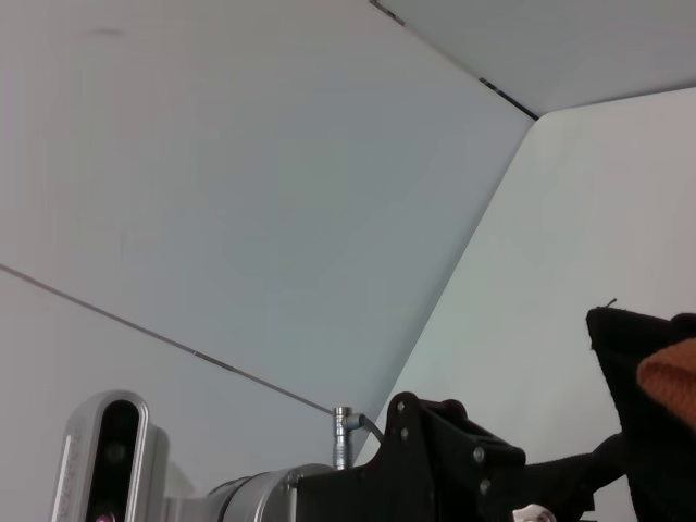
What's the depth to pixel (320,255)? -> Approximately 70.8 cm.
Does pixel (36,483) sit beyond the 33 cm mark from the camera? Reply YES or NO. -> YES.
Estimate the true distance between pixel (600,110) and pixel (36,483). -> Approximately 66.1 cm.
Which is closer to where the photo was taken from, pixel (522,439) or pixel (319,353)? -> Pixel (522,439).
Pixel (320,255) from pixel (319,353), distance? -> Approximately 11.0 cm.
